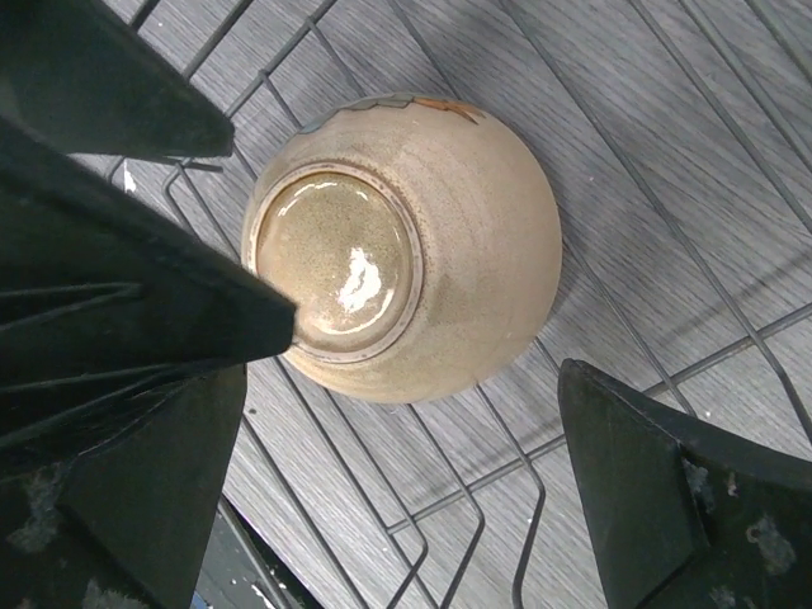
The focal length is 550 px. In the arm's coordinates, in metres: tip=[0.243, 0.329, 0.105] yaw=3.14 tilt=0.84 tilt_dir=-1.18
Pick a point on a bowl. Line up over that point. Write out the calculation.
Bowl: at (407, 248)
Spot straight below the gripper: (418, 357)
Offset right in the image ≈ 0.001 m
Offset up in the image ≈ 0.033 m
Image right, in the arm's axes = (cos(yaw), sin(yaw)) = (cos(3.14), sin(3.14)) = (-1.000, 0.002)
Image up, in the arm's axes = (-sin(yaw), cos(yaw)) = (-0.002, -1.000)
Move = offset right × image right + offset up × image up = 0.001 × (-1.000, 0.002) + 0.033 × (-0.002, -1.000) = (-0.001, -0.033) m
Goal = tip + move = (0.243, 0.329) + (-0.001, -0.033) = (0.242, 0.296) m
Length of the move = √((-0.001)² + (-0.033)²) = 0.033 m
Lined up to begin with (within 0.02 m)? 0.033 ≥ 0.02, so no
